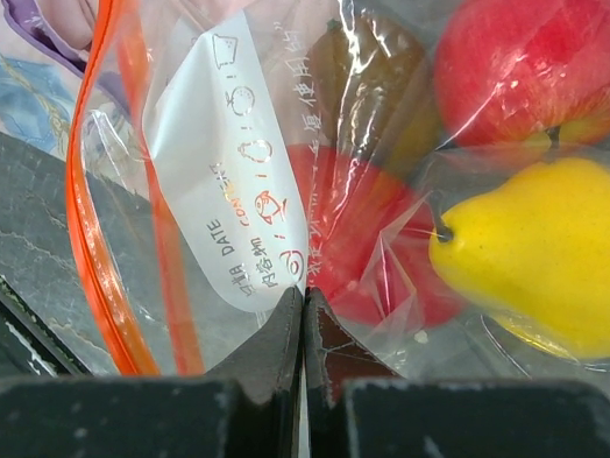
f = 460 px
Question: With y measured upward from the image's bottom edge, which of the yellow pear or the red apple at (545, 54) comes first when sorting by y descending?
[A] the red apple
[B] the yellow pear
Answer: [A]

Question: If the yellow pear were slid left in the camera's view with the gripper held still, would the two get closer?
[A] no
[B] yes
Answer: [B]

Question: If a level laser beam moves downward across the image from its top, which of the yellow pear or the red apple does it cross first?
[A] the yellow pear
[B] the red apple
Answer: [B]

